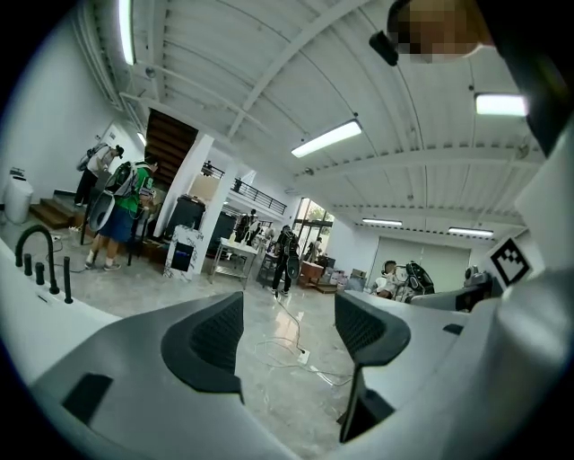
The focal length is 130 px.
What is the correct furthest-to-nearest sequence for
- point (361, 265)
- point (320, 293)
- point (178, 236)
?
point (361, 265)
point (320, 293)
point (178, 236)

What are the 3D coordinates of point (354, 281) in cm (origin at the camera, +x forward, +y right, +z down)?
(451.6, 233.9, 193.3)

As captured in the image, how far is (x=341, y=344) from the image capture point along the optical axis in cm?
148.1

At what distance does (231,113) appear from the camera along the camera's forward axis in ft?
6.069

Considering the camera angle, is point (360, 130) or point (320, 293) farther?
point (320, 293)

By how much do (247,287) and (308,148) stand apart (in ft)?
9.198

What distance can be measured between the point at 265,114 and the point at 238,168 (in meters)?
1.195

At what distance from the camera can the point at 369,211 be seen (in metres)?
3.635

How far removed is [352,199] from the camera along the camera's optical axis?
360.8 cm

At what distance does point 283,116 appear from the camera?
172.4cm

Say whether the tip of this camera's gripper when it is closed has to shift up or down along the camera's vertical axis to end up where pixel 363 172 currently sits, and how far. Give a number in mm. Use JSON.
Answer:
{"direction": "up", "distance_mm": 1183}

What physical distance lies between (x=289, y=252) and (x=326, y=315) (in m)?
1.490

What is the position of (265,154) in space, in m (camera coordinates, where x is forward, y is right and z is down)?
(2.843, -0.602, -1.734)

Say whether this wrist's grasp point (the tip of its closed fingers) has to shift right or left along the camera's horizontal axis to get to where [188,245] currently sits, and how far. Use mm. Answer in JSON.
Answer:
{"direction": "left", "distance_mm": 1581}

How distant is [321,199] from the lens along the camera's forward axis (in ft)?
13.520

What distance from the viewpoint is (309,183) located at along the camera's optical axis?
3.659m

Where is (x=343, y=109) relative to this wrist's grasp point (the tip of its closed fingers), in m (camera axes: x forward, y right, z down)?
(1.199, 0.662, -1.579)

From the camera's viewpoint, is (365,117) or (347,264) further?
(347,264)

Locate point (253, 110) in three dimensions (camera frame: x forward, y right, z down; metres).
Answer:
(1.705, -0.607, -1.914)

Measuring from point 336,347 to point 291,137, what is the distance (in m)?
3.354

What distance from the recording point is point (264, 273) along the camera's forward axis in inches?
120.73

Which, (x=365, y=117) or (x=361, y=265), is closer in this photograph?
(x=365, y=117)

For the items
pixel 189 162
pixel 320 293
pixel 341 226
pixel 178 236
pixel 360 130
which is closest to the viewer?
pixel 360 130

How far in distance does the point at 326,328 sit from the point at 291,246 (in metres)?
1.638

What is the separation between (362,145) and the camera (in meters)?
1.779

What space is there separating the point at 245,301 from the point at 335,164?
118.98 inches

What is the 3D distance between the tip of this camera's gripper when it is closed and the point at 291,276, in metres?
2.701
